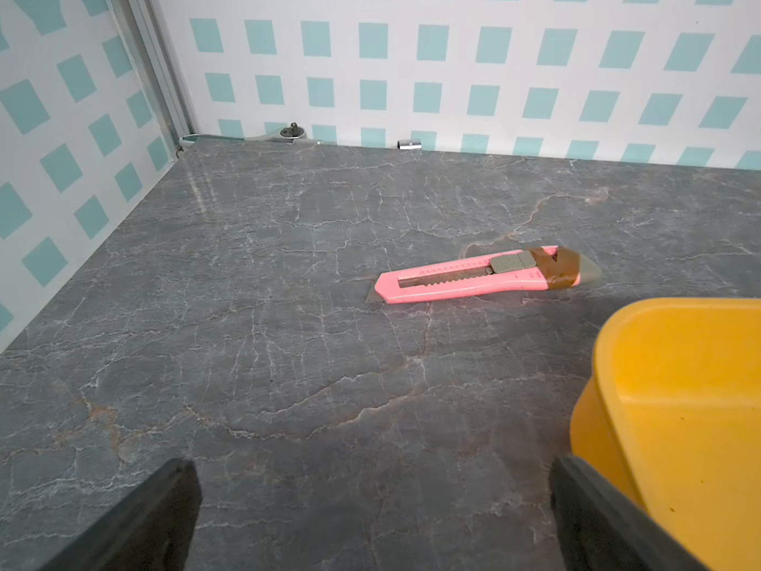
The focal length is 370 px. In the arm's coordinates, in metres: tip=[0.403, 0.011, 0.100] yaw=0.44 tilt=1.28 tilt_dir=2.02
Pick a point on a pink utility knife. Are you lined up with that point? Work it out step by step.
Pink utility knife: pixel (545, 266)
Spot straight below the gripper: (368, 565)
Gap right in the image: about 0.126 m
Gap up in the image: about 0.157 m
Image right, in the arm's axes = (cos(yaw), sin(yaw)) = (cos(0.44), sin(0.44)) = (0.905, 0.426)
Image up, in the arm's axes = (-sin(yaw), cos(yaw)) = (-0.426, 0.905)
Move = gap right * image right + gap up * image up = 0.126 * (0.905, 0.426) + 0.157 * (-0.426, 0.905) = (0.047, 0.196) m
Goal = tip + move = (0.403, 0.011) + (0.047, 0.196) = (0.450, 0.207) m
Length of the move = sqrt(0.047^2 + 0.196^2) = 0.202 m
Lined up (within 0.02 m)? 0.202 >= 0.02, so no
